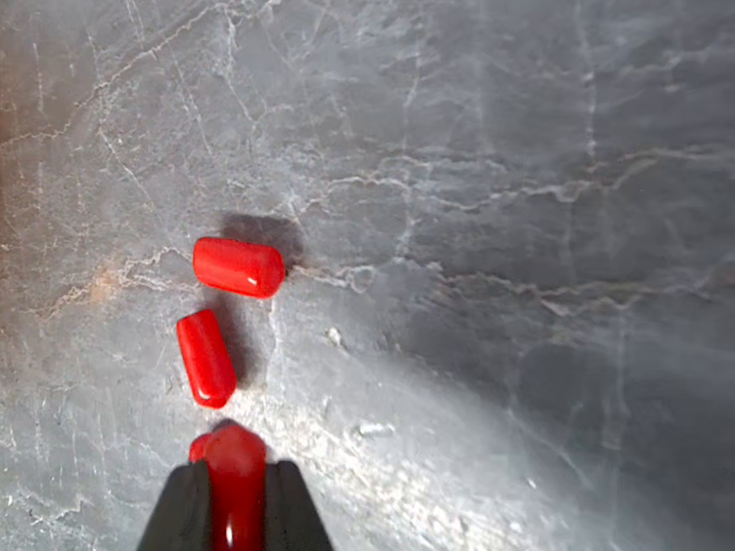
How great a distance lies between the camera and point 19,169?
166 mm

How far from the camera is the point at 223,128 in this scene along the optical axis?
133 millimetres

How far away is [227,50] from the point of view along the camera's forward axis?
12.8cm

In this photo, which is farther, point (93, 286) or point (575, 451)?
point (93, 286)

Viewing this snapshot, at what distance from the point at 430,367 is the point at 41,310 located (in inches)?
5.25

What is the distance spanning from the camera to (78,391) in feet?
0.56

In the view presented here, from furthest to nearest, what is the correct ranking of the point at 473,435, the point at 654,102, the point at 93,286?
the point at 93,286 → the point at 473,435 → the point at 654,102

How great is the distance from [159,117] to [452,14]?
0.08 m

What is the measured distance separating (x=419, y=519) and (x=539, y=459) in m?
0.03

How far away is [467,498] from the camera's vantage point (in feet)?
0.41

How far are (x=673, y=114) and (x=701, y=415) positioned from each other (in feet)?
0.15

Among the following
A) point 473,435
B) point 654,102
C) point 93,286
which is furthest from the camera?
point 93,286

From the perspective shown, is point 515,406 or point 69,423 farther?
point 69,423

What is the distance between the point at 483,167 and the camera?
11.3 centimetres

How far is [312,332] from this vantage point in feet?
0.44

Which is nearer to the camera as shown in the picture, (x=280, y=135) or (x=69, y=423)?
(x=280, y=135)

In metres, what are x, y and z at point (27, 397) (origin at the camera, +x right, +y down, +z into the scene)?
(-0.123, 0.043, 0.182)

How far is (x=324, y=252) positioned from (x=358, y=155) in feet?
0.07

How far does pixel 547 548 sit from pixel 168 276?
103 mm

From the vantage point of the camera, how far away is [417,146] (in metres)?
0.12

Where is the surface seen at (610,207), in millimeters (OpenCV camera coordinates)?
(40, -12, 107)

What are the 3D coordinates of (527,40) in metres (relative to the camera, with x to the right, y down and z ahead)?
(0.028, -0.041, 0.106)

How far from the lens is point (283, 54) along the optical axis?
123 mm
